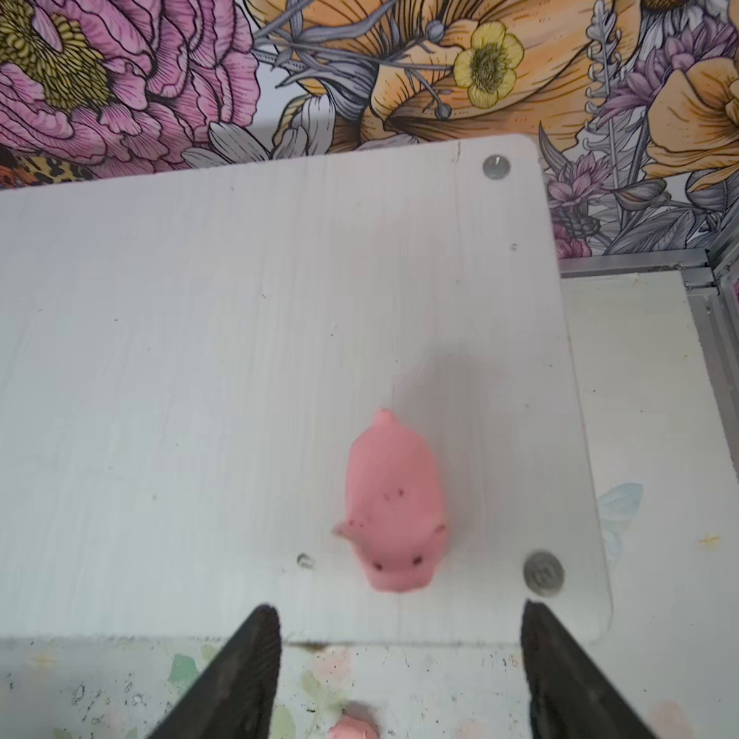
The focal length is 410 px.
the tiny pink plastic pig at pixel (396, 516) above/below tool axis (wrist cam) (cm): up: 0.5
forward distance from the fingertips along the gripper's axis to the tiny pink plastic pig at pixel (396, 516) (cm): 2.8
